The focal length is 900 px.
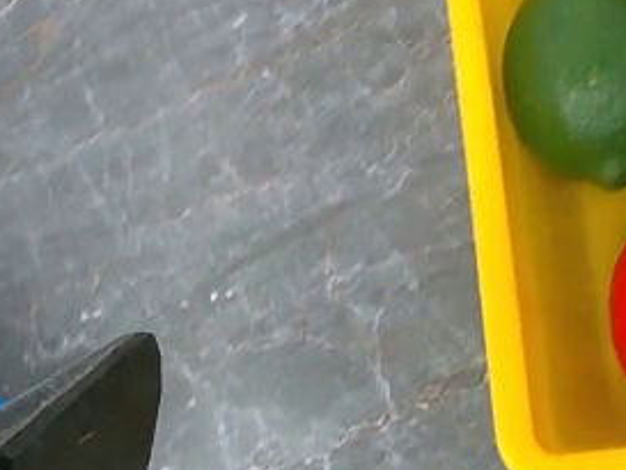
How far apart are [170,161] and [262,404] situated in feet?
0.396

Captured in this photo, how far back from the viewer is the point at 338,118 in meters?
0.396

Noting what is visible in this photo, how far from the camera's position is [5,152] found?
44.7 cm

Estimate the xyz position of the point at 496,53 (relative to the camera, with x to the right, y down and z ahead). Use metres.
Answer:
(0.067, -0.066, 0.324)

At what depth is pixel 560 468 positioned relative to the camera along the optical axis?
0.263 meters

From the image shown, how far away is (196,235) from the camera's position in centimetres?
40.1

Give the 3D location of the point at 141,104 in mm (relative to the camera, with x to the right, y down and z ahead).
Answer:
(-79, -61, 431)

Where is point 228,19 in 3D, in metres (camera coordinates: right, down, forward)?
(-0.039, -0.101, 0.430)

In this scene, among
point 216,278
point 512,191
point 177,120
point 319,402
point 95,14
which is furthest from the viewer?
point 95,14

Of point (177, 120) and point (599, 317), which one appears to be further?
point (177, 120)

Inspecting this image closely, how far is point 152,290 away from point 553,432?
18.7 centimetres

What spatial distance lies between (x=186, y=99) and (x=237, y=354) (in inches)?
4.86

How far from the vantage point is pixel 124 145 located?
0.427 m

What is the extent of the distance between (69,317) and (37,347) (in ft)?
0.063

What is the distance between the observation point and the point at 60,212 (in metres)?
0.427

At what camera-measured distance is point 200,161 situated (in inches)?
16.19

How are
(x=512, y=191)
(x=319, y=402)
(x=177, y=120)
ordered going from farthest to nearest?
(x=177, y=120)
(x=319, y=402)
(x=512, y=191)

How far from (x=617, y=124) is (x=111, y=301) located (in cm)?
22.9

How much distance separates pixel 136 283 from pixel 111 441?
0.276m

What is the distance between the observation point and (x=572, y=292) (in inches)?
13.17

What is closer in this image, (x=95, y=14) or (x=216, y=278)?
(x=216, y=278)

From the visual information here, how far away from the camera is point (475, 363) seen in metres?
0.344

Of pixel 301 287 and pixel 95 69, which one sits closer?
pixel 301 287
